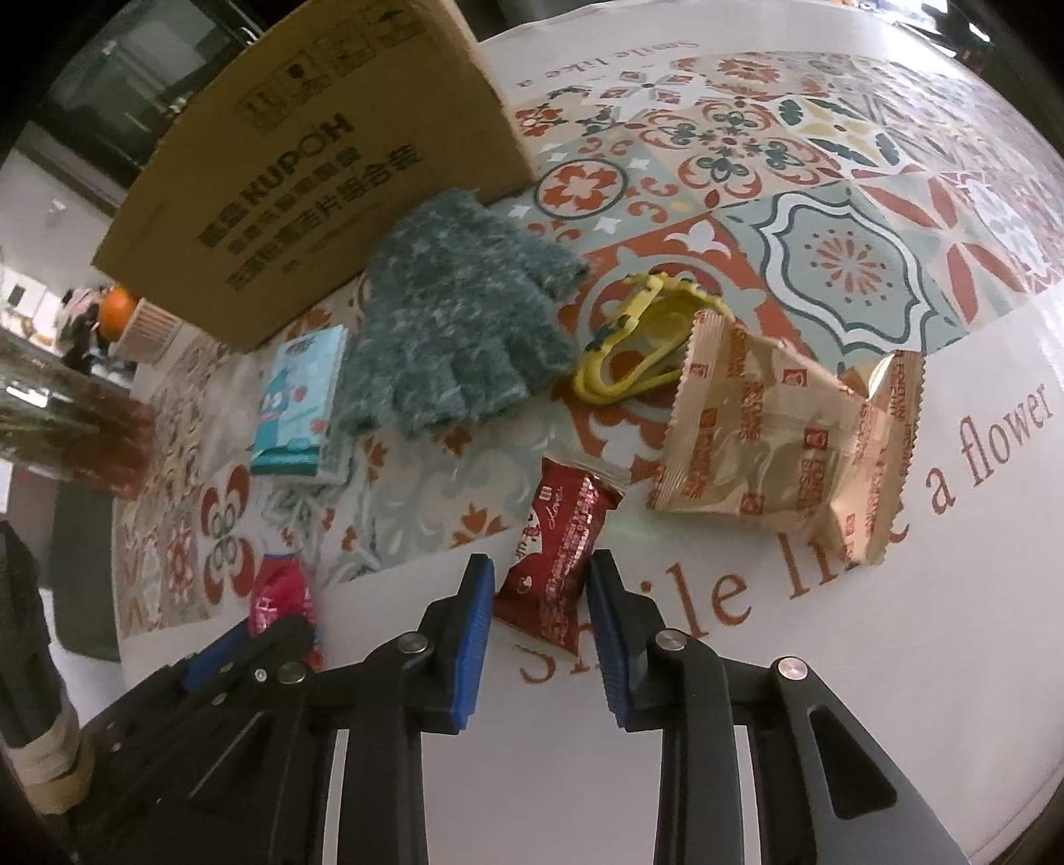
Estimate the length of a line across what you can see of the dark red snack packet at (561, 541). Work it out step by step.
Physical size ≈ 5.3 cm
Edge pixels: (533, 636), (584, 468)
Apparent size = √((584 − 533)² + (636 − 468)²) = 176 px
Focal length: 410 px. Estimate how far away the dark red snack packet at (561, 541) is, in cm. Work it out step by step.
Depth = focal length × physical size / apparent size = 410 × 5.3 / 176 = 12.3 cm
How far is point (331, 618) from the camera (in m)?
0.16
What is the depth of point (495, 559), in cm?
14.4
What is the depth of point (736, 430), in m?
0.11
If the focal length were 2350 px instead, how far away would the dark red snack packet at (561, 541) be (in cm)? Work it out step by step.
Depth = focal length × physical size / apparent size = 2350 × 5.3 / 176 = 70.8 cm
